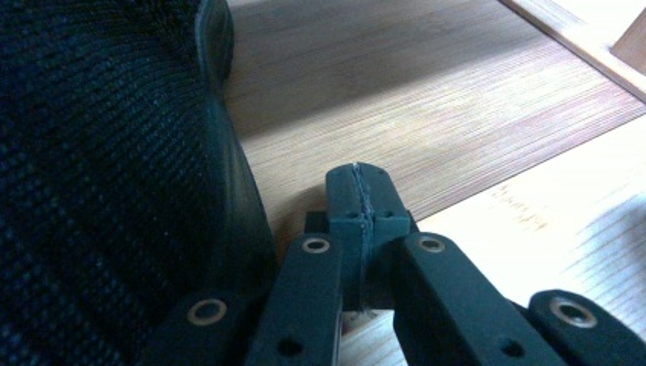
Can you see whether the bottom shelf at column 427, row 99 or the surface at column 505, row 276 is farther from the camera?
the bottom shelf at column 427, row 99

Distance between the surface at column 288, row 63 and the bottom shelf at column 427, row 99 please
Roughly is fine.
7 centimetres

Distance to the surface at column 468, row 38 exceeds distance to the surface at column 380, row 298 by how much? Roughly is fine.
8 centimetres

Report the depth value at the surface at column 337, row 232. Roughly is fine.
7 centimetres

